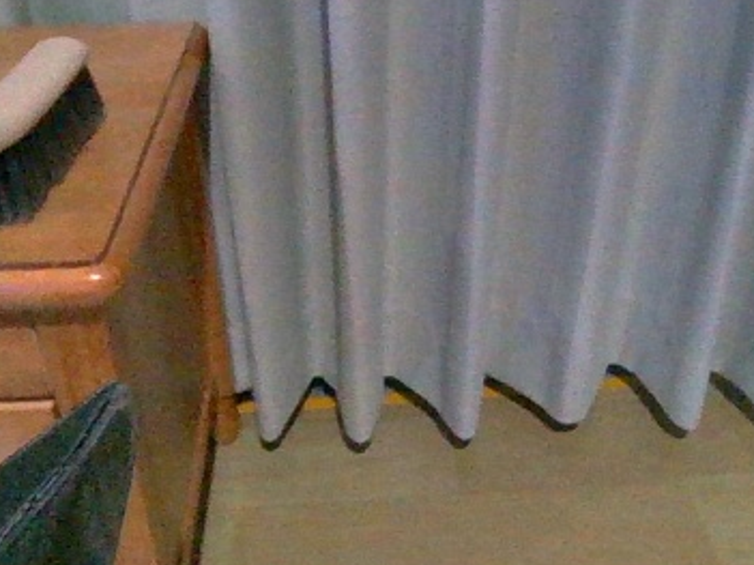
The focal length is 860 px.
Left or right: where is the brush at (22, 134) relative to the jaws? Left
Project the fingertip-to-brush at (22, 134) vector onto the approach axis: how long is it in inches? 14.2in
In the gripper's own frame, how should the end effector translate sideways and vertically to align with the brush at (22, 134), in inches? Left 8.8in, then down 4.9in
